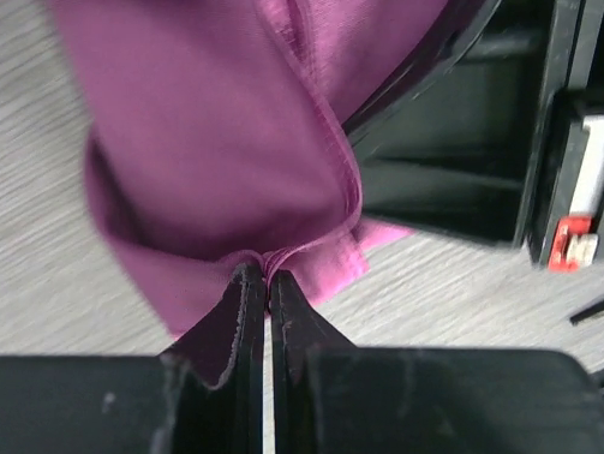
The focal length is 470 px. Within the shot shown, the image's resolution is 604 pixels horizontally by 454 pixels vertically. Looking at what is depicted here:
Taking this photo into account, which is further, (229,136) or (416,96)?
(229,136)

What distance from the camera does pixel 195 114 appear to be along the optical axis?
15.4 cm

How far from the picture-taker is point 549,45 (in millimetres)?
109

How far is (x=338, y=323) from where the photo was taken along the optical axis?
0.223 metres

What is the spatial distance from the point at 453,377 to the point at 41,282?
0.608ft

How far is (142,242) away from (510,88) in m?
0.134

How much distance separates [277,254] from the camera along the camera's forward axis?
0.162 m

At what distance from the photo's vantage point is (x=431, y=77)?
5.02 inches

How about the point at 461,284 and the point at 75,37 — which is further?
the point at 461,284

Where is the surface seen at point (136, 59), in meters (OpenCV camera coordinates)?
(-0.054, -0.054, 0.148)

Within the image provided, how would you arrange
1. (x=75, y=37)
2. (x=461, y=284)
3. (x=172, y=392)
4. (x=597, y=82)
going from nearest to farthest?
(x=172, y=392), (x=597, y=82), (x=75, y=37), (x=461, y=284)

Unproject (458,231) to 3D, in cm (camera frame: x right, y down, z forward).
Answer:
(5.1, 0.1, 15.7)

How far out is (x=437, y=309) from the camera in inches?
9.21

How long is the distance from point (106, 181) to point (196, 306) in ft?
0.184

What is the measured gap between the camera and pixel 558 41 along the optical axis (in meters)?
0.108

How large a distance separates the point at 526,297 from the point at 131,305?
0.628ft

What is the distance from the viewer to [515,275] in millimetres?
237

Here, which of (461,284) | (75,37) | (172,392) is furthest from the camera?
(461,284)

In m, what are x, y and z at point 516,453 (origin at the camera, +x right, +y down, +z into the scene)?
(0.014, 0.015, 0.031)

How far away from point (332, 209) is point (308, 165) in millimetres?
17

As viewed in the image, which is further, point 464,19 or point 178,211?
point 178,211

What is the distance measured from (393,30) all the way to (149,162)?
3.89 inches

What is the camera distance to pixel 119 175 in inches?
6.55
